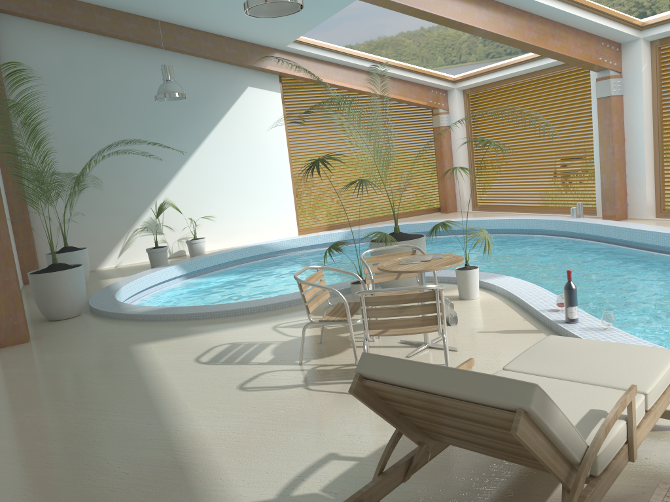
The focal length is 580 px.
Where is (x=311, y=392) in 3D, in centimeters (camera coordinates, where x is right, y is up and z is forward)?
(-17, -101, 412)

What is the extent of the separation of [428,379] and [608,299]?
5278 mm

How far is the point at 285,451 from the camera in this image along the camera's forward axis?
3.30m

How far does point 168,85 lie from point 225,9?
2.17m

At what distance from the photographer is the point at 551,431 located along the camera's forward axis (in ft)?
5.92

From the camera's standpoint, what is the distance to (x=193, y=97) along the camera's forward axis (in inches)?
480

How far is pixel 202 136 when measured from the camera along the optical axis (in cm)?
1233

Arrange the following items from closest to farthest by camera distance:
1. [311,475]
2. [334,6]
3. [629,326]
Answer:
[311,475] < [629,326] < [334,6]

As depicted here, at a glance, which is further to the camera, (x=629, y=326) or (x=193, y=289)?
(x=193, y=289)

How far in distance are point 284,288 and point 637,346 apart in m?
6.45

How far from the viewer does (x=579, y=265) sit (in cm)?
834

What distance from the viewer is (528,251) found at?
32.4 feet

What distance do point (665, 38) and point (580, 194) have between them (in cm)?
338

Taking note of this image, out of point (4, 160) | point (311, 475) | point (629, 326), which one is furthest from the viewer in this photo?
point (4, 160)

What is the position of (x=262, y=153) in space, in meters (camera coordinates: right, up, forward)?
(-1.62, 2.18, 12.92)

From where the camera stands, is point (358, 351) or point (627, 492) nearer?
point (627, 492)

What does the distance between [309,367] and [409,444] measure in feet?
5.14

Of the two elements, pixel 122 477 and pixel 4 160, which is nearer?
pixel 122 477

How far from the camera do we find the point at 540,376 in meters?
2.87

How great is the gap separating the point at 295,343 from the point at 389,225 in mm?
8021

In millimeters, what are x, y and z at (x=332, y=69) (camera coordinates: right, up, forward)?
(-52, 4106, 13122)

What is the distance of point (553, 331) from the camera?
4839mm

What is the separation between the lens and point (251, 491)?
9.60 ft
